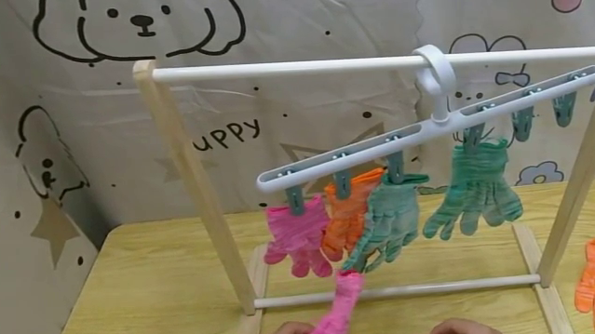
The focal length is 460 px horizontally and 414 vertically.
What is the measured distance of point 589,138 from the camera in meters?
0.450

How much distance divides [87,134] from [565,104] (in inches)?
25.87

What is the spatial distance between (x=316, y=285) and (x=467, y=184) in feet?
1.036

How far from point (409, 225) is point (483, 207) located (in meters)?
0.100

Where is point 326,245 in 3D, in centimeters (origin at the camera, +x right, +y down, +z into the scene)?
(3.7, 10.4, 58.9)

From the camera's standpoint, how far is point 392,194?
1.704 feet

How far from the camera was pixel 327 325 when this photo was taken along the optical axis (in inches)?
20.21

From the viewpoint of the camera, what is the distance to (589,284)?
2.120ft

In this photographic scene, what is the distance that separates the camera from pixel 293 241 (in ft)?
1.796

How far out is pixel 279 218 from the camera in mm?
520

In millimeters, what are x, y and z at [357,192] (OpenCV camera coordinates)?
(65, 31, 513)

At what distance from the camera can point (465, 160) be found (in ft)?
1.660

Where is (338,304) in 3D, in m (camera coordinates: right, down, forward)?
(0.046, 0.160, 0.518)

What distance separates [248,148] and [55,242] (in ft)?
0.926

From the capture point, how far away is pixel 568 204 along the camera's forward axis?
0.524m

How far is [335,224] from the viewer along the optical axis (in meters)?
0.545

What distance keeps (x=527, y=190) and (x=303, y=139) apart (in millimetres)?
414
